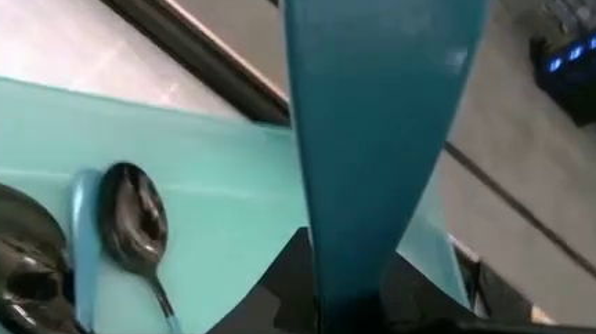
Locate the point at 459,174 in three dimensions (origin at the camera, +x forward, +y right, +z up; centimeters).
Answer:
(189.3, 66.6, -3.2)

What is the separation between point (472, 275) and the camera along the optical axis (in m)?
0.347

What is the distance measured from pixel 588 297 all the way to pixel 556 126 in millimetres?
1061

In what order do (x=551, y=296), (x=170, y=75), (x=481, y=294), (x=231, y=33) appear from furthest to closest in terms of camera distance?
(x=551, y=296) > (x=231, y=33) > (x=481, y=294) > (x=170, y=75)

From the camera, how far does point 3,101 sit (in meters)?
0.208

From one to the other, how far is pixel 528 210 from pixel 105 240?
2.178m

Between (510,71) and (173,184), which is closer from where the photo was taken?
(173,184)

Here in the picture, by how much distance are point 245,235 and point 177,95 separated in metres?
0.094

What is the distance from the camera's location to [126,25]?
269 millimetres

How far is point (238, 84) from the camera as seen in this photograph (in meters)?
0.286

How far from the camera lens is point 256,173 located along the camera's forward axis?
0.250m

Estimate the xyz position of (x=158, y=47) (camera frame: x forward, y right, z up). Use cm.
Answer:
(27.5, -8.7, 7.5)

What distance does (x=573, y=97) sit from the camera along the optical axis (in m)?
2.711

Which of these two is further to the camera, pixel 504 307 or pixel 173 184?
pixel 504 307

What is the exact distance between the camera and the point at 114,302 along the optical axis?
0.193m

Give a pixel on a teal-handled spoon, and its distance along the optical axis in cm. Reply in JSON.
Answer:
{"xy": [380, 84], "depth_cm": 5.4}

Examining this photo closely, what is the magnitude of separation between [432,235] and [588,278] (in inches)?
87.83

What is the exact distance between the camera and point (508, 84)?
2.560 m
